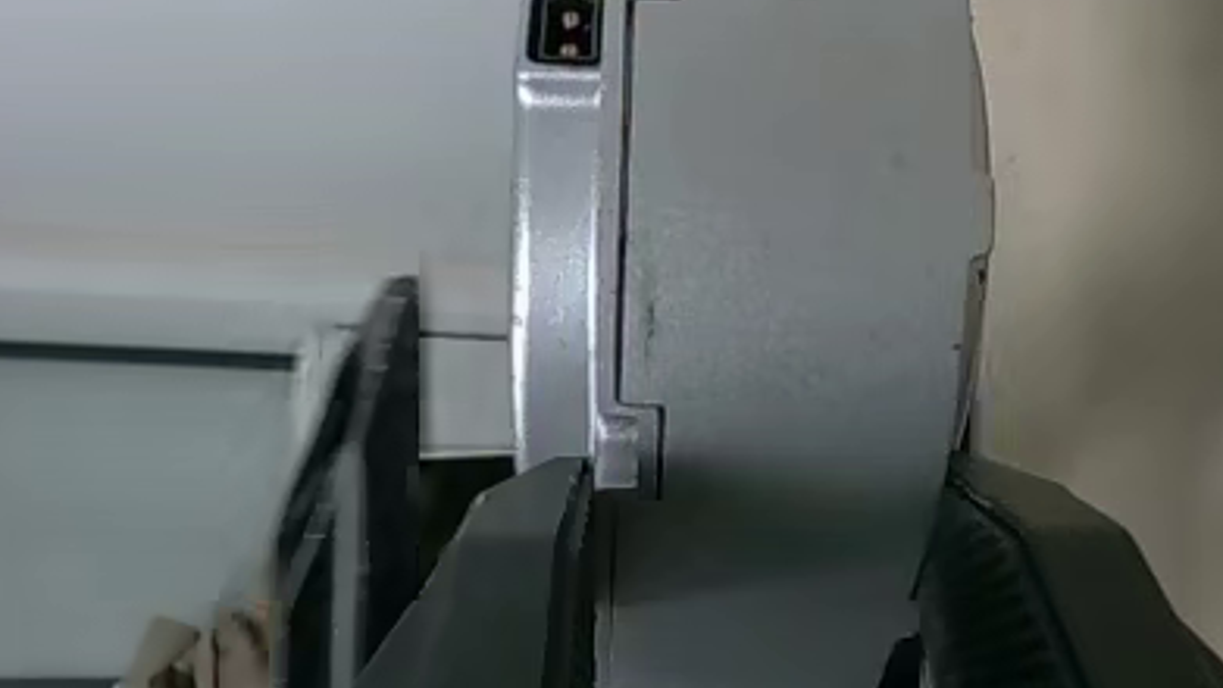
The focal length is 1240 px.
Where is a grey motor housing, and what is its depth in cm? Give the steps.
Pixel: (755, 195)
Edge pixels: (517, 237), (989, 237)
Size in pixels = 989 − 517 = 472 px
Actual size ≈ 3.6 cm
Distance from the camera = focal length × actual size ÷ size in pixels = 1240 × 3.6 ÷ 472 = 9.5 cm
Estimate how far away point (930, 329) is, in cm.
8.6
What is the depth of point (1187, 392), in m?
0.179
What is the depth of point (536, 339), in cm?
9.9
